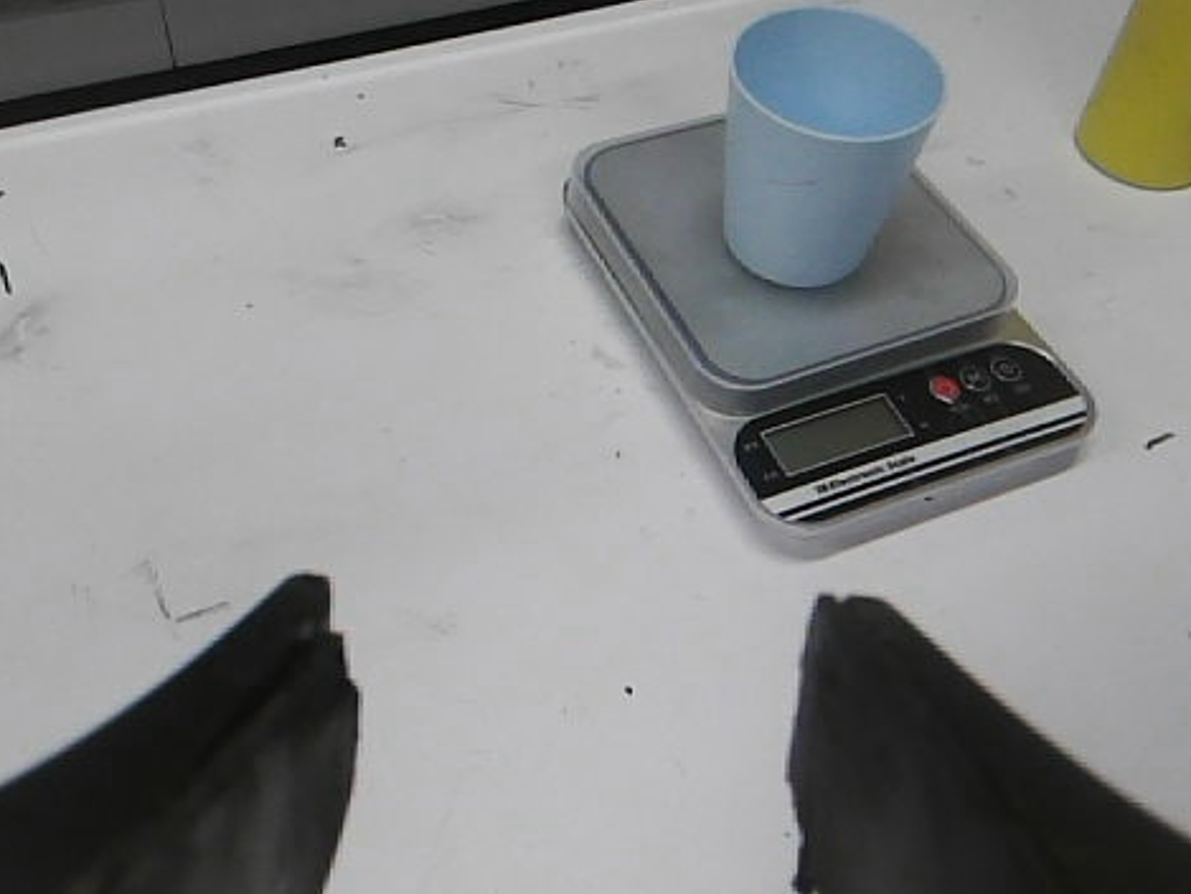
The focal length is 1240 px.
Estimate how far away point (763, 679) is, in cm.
41.2
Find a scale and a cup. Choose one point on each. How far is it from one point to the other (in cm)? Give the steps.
Scale: at (890, 397), depth ≈ 46.7 cm
Cup: at (834, 87), depth ≈ 46.6 cm
Gap in the image plane ≈ 11.8 cm
Depth gap = 46.7 − 46.6 = 0.1 cm
Total distance = √(gap in the image plane² + depth gap²) = √(11.8² + 0.1²) = 11.8 cm
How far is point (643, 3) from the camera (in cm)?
67.1
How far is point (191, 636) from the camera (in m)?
0.41
